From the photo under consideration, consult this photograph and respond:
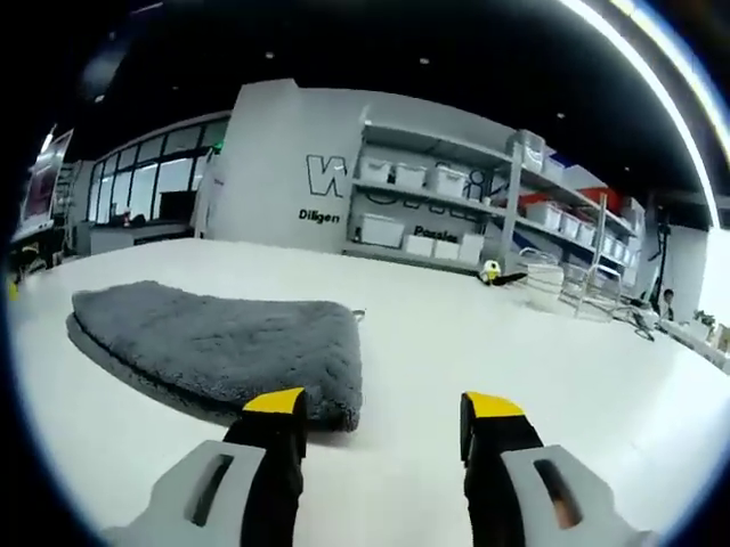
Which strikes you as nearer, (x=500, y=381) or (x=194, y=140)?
(x=500, y=381)

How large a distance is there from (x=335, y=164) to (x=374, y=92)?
3.502 feet

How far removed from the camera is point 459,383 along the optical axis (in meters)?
0.215

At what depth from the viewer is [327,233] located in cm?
255.7

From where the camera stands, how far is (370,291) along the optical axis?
50.4cm

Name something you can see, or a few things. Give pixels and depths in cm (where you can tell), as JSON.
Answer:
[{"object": "towel", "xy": [217, 343], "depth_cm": 16.3}, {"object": "wire basket", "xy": [545, 274]}]

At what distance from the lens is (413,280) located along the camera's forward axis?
682mm

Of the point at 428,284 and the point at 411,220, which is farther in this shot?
the point at 411,220

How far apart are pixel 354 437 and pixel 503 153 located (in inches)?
128.85

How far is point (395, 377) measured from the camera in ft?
0.705

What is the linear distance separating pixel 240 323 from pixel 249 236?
269.1 centimetres

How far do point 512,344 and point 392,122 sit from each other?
9.125 ft

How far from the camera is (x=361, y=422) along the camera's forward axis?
0.152 metres

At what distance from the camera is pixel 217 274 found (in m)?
0.428

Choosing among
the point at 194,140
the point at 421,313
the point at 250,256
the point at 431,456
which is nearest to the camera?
the point at 431,456

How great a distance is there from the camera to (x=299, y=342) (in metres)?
0.189

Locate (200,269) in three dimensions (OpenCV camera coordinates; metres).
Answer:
(-0.401, -0.033, 0.434)

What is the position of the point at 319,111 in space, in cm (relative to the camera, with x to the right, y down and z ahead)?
(-67.6, -200.3, 220.3)
